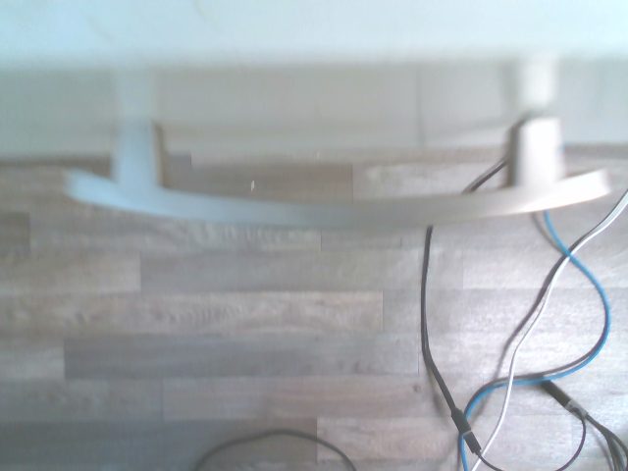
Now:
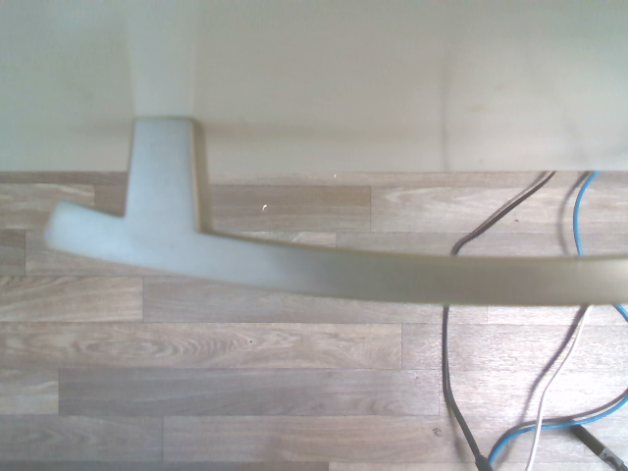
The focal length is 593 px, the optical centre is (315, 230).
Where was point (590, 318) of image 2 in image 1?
[558, 282]
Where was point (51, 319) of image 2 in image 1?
[55, 292]
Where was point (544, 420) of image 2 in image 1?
[515, 376]
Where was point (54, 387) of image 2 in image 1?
[59, 353]
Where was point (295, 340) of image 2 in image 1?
[284, 308]
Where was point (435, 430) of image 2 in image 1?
[414, 387]
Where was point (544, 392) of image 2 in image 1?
[515, 351]
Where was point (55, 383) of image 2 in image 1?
[60, 349]
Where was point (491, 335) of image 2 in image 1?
[466, 299]
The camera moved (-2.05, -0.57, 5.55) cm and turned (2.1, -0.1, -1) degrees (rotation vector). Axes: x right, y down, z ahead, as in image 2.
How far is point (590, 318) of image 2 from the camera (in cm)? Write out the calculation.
Match in image 1: (558, 282)
Lens distortion: small
Corrected for the turn = (558, 282) rotated by (-2.1, 0.1, 1) degrees = (559, 308)
Parallax in x = 559 - 590 = -31 px
Pixels from centre = 559 - 315 = 244 px
Depth = (focal length * move right - pixels from centre * move ahead) / parallax = (593 * (-2.05) - 244 * 5.55) / (-31) = (-1215.65 - 1354.2) / (-31) = -2569.85 / (-31) = 82.9 cm
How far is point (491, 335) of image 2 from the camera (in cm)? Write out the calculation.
Match in image 1: (466, 299)
Lens distortion: small
Corrected for the turn = (466, 299) rotated by (-2.1, 0.1, 1) degrees = (466, 324)
Parallax in x = 466 - 491 = -25 px
Pixels from centre = 466 - 315 = 151 px
Depth = (focal length * move right - pixels from centre * move ahead) / parallax = (593 * (-2.05) - 151 * 5.55) / (-25) = (-1215.65 - 838.05) / (-25) = -2053.7 / (-25) = 82.1 cm
